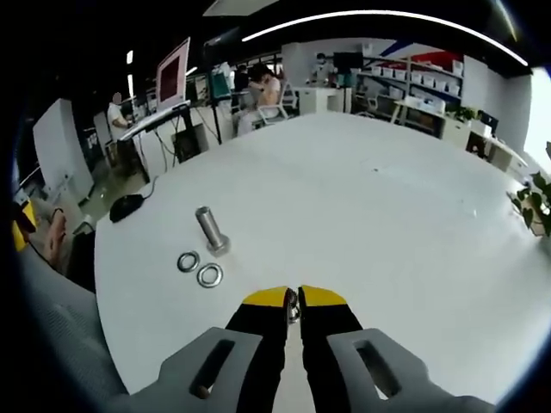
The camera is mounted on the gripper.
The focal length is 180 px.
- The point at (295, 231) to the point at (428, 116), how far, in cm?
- It comes to 485.4 centimeters.
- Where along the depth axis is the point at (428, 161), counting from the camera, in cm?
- About 40.7 centimeters from the camera.
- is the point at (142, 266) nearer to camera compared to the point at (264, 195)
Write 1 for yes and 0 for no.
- 1
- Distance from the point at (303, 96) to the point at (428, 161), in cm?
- Around 324.2 centimeters.
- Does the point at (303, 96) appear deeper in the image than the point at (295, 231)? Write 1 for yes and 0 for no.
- 1
